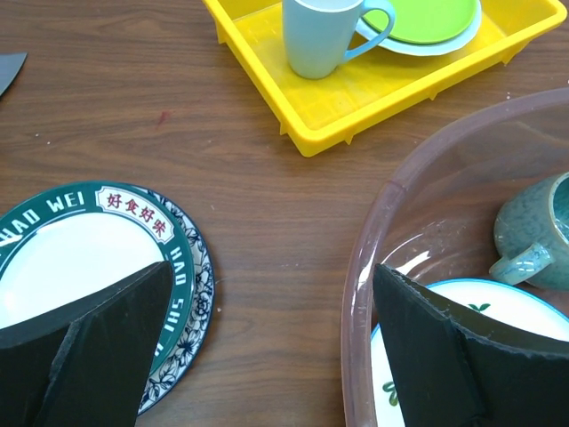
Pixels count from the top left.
How far ahead along the tool axis is the mug at (x=318, y=27) from the TCP? I need it in centimetres. around 28.2 cm
In this picture, the mug at (x=318, y=27) is left of the gripper or right? right
Along the approach direction, how far is the plate at (x=504, y=302) past the fingertips? I need it in centimetres. around 5.7 cm
left or right for the plate at (x=504, y=302) right
